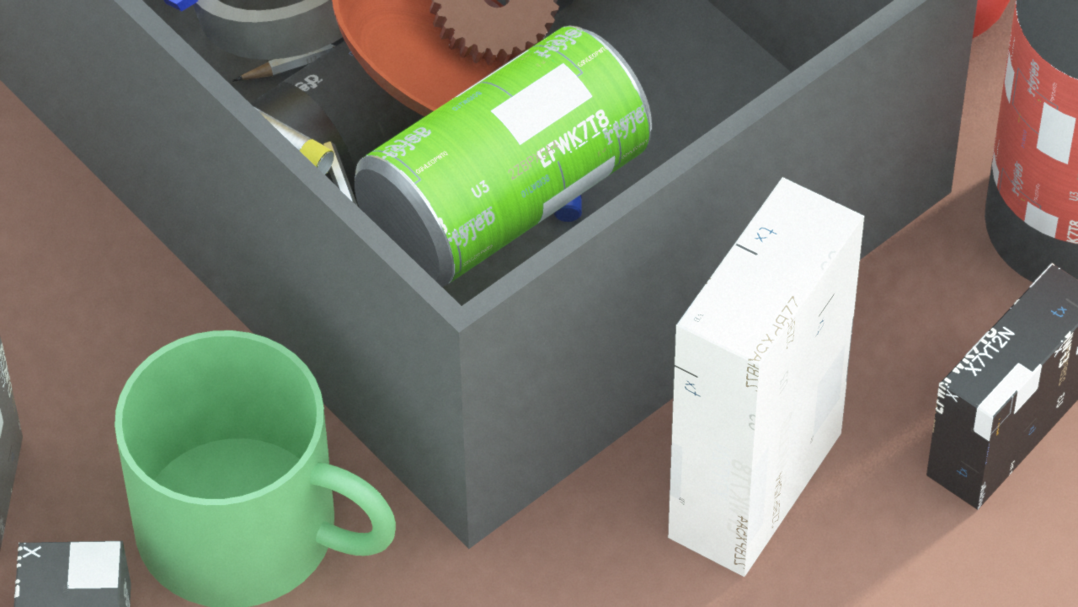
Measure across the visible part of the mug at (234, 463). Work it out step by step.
True size ≈ 12.2 cm
Edge pixels: (179, 339), (291, 590)
Size in the image = √((291 - 179)² + (590 - 339)²) = 275 px
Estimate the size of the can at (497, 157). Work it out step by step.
True size ≈ 12.9 cm
Edge pixels: (386, 233), (630, 68)
Size in the image = √((630 - 386)² + (233 - 68)²) = 295 px
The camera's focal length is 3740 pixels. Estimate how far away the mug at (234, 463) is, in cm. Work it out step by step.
Depth = focal length × true size / size in the image = 3740 × 12.2 / 275 = 165.9 cm
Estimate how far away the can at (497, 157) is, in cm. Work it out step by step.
Depth = focal length × true size / size in the image = 3740 × 12.9 / 295 = 163.5 cm
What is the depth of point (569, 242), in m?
1.55
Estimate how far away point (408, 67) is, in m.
1.72
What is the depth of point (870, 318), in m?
1.74
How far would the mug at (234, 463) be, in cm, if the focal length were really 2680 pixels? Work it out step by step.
Depth = focal length × true size / size in the image = 2680 × 12.2 / 275 = 118.9 cm
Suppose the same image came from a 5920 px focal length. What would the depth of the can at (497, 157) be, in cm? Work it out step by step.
Depth = focal length × true size / size in the image = 5920 × 12.9 / 295 = 258.9 cm
